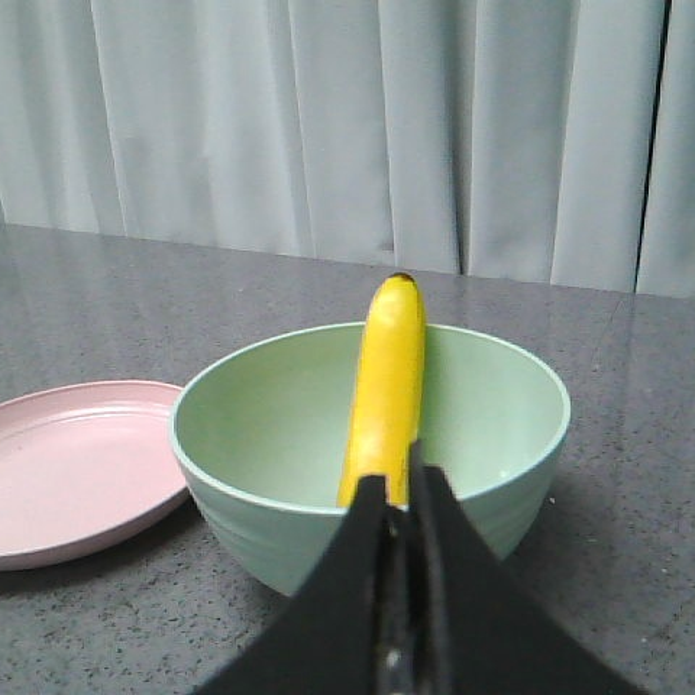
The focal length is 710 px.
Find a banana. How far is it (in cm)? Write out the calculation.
Pixel: (388, 380)
Edge pixels: (355, 387), (420, 397)
Span in pixels = √((420 - 355)² + (397 - 387)²) = 66 px
Actual span ≈ 3.7 cm
Distance from the camera = focal length × actual span / span in pixels = 710 × 3.7 / 66 = 39.8 cm
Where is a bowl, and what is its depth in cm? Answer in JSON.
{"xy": [259, 420], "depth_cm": 42.6}
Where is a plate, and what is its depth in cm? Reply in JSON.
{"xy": [54, 474], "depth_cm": 47.5}
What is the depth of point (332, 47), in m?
0.806
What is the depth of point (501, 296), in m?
0.779
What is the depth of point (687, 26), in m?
0.656
